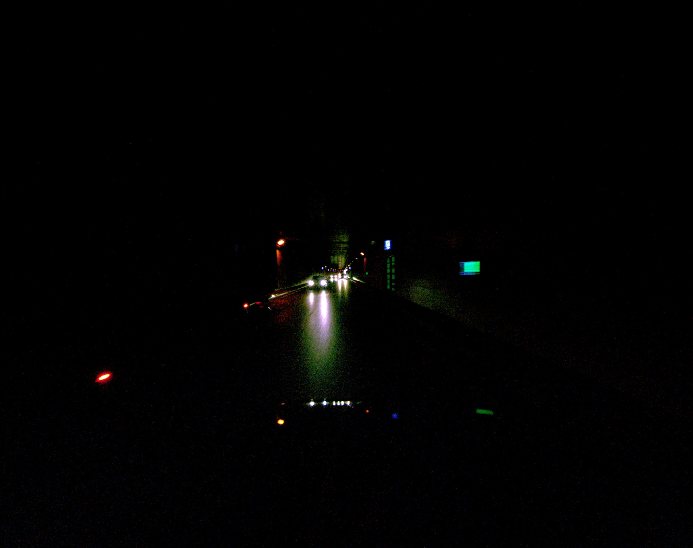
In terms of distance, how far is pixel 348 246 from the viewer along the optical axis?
2664 centimetres

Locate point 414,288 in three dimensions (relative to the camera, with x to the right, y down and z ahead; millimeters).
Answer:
(2756, 496, 10037)

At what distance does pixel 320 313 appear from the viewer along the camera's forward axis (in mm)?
10302

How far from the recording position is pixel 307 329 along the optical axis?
7.50 meters

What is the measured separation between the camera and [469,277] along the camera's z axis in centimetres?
559

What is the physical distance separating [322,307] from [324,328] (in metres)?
4.72

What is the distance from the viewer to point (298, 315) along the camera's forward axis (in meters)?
9.93

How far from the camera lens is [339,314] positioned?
32.9 ft

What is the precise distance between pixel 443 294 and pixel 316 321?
4324mm

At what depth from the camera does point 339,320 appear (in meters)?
8.76

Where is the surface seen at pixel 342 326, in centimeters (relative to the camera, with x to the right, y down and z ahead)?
(-16, 157, 772)

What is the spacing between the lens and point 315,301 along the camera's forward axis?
48.0 ft

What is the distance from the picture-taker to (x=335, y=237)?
65.0 ft

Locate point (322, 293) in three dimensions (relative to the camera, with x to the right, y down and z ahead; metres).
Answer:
(-2.18, 1.42, 21.05)
